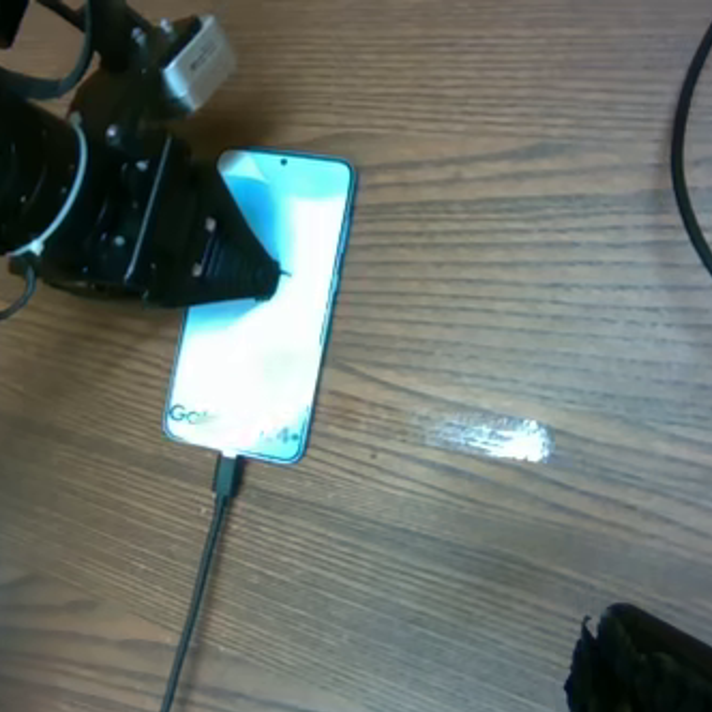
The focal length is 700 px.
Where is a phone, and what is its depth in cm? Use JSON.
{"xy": [251, 346], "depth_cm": 37.0}
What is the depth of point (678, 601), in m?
0.289
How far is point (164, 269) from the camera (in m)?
0.283
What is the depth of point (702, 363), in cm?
29.2
